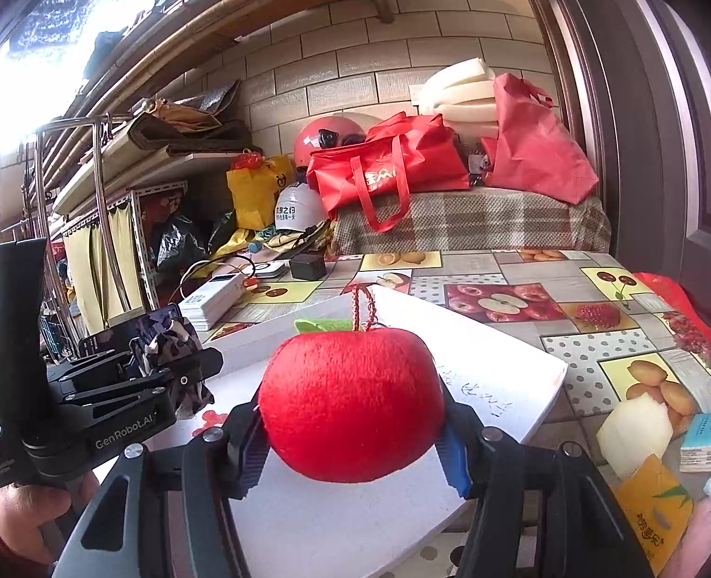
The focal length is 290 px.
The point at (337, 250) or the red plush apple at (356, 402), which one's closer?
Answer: red plush apple at (356, 402)
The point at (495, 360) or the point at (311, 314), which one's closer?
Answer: point at (495, 360)
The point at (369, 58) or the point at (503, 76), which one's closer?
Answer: point at (503, 76)
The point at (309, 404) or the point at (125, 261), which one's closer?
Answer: point at (309, 404)
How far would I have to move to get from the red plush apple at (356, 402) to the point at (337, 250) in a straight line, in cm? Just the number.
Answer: 72.8
